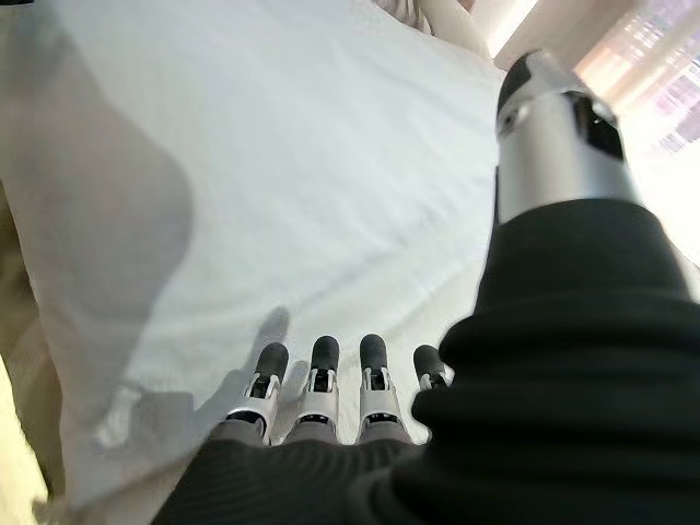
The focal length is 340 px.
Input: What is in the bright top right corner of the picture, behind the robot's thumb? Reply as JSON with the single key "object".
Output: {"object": "window with a sheer curtain"}
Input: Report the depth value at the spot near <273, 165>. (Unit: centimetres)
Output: It's 26.1 centimeters away.
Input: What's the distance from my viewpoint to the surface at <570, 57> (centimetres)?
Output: Approximately 209.5 centimeters.
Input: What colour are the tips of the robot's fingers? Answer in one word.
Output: Black
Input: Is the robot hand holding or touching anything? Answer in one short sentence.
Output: The hand isn't gripping anything, though its fingers are over or against the pale fabric.
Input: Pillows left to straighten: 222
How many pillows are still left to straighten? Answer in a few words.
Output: 222 pillows
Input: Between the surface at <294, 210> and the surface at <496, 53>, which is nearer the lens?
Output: Looks like the surface at <294, 210>.
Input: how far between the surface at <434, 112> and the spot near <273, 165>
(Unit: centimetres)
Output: Roughly 26.1 centimeters.
